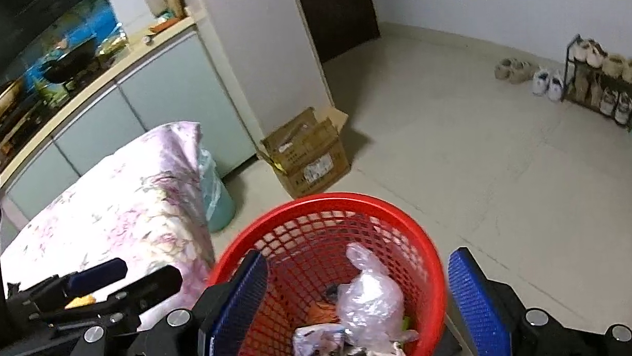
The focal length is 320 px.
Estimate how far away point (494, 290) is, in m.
0.09
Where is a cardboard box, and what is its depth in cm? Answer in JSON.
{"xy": [305, 154], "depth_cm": 114.7}
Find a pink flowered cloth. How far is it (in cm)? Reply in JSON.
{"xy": [135, 207], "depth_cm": 34.6}
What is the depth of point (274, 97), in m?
1.14
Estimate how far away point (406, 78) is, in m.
1.77
